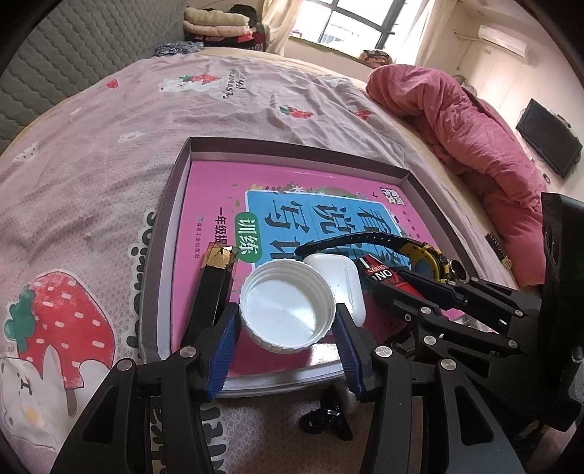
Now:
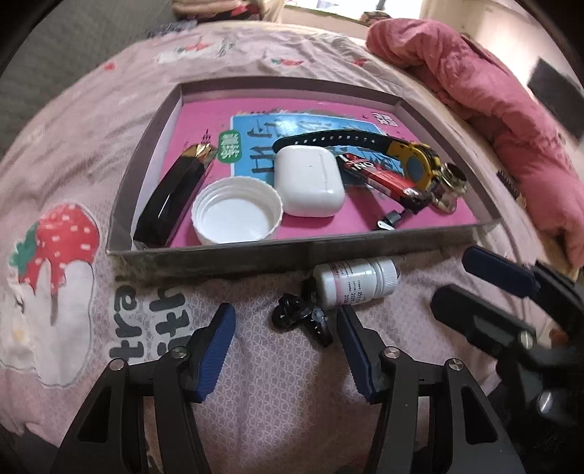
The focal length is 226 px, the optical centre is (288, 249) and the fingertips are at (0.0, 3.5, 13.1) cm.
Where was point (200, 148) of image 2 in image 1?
[227, 256]
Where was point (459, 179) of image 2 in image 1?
[461, 279]
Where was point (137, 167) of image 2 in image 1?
[154, 269]
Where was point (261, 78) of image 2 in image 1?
[275, 145]
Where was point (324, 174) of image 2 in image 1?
[349, 294]
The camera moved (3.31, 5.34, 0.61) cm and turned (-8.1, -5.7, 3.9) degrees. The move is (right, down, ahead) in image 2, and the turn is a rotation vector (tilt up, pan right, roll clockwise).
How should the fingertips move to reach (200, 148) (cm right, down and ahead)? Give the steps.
Match in image 1: (227, 256)
Lens distortion: too large to triangulate
Depth ~ 13.4 cm
Right of the camera ~ -6.0 cm
Down from the camera ~ -6.9 cm
Offset = (right, down, depth) - fingertips = (-6.0, -6.9, 13.4) - (0.0, 3.5, 13.1) = (-6.0, -10.4, 0.3) cm
Between the fingers? no
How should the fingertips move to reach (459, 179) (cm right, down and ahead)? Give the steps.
Match in image 1: (461, 279)
Lens distortion: too large to triangulate
Depth ~ 14.5 cm
Right of the camera ~ 14.7 cm
Down from the camera ~ -6.0 cm
Offset = (right, down, depth) - fingertips = (14.7, -6.0, 14.5) - (0.0, 3.5, 13.1) = (14.7, -9.5, 1.4) cm
Between the fingers? no
